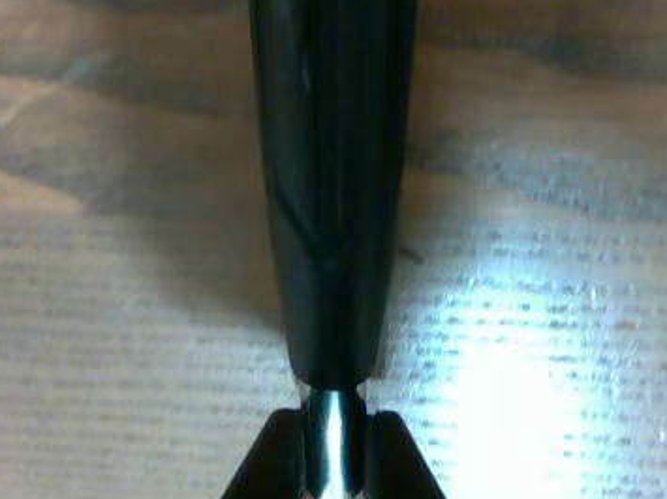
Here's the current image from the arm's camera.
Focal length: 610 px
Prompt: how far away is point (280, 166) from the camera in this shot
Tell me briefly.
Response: In camera coordinates, point (280, 166) has a depth of 0.072 m.

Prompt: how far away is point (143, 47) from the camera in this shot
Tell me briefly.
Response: In camera coordinates, point (143, 47) has a depth of 0.085 m.

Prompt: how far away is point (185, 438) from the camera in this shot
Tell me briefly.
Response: In camera coordinates, point (185, 438) has a depth of 0.118 m.

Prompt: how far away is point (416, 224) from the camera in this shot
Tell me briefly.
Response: In camera coordinates, point (416, 224) has a depth of 0.092 m.

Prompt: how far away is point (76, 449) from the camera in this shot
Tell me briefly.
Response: In camera coordinates, point (76, 449) has a depth of 0.122 m.

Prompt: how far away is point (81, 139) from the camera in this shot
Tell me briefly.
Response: In camera coordinates, point (81, 139) has a depth of 0.092 m.

